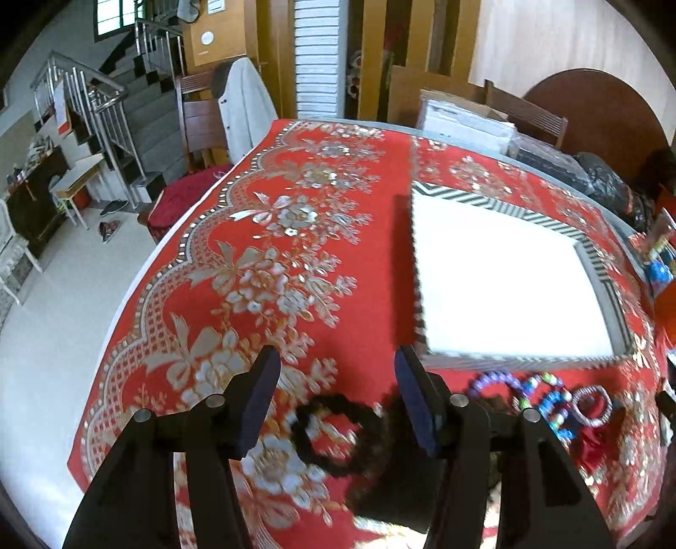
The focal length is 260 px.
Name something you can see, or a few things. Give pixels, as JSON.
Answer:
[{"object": "dark beaded bracelet", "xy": [333, 439]}]

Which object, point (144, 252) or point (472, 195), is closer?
point (472, 195)

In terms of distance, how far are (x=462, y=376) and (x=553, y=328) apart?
0.143 metres

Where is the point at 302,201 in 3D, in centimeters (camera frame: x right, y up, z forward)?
(-4.8, 10.9, 33.0)

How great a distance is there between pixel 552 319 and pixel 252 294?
0.333 metres

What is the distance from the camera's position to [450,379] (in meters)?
0.194

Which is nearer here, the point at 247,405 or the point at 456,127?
the point at 247,405

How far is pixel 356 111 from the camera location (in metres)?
1.016

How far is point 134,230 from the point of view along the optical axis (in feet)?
4.705

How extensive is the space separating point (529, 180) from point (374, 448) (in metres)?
0.600

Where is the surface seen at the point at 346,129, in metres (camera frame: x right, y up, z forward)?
(0.016, 0.324, 0.478)

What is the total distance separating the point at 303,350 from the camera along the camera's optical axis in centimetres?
21.0

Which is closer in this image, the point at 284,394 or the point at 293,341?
the point at 284,394

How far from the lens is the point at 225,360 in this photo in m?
0.199

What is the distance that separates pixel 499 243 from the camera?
292 millimetres

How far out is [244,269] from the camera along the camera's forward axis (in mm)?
259

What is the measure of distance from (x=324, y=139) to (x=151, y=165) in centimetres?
207.2

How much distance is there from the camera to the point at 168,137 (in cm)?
173.0
